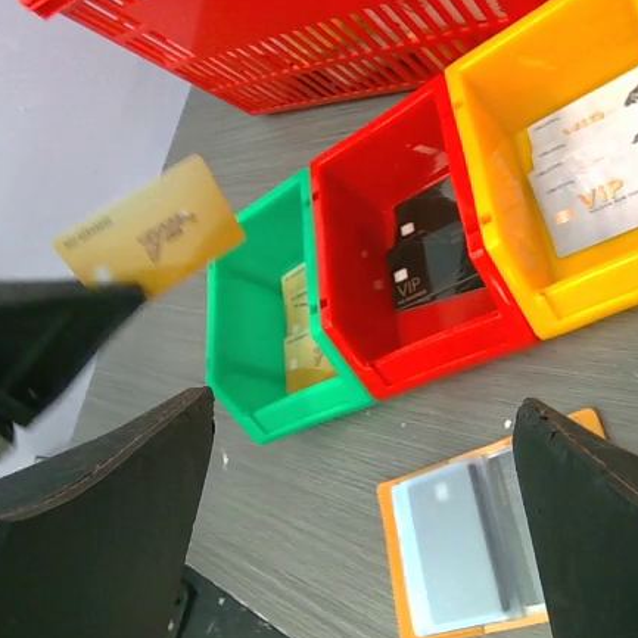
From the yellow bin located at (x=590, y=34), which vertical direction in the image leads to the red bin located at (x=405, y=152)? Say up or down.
Down
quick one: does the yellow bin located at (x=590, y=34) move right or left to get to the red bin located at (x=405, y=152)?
Left
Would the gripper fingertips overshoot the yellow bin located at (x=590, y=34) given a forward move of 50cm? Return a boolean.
True
